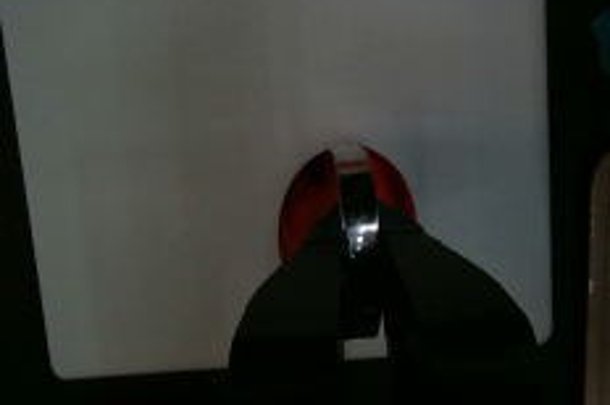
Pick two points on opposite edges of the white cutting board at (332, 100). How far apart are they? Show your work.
Actual size ~ 26.8 cm
Endpoints: (16, 108), (545, 95)
Size in pixels = sqrt((545 - 16)**2 + (108 - 95)**2) = 529 px
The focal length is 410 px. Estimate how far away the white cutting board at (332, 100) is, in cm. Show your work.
Depth = focal length * actual size / size in pixels = 410 * 26.8 / 529 = 20.8 cm
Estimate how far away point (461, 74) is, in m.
0.197
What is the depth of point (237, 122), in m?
0.207
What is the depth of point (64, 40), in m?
0.208
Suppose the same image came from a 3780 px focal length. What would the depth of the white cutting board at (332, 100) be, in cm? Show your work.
Depth = focal length * actual size / size in pixels = 3780 * 26.8 / 529 = 191.5 cm
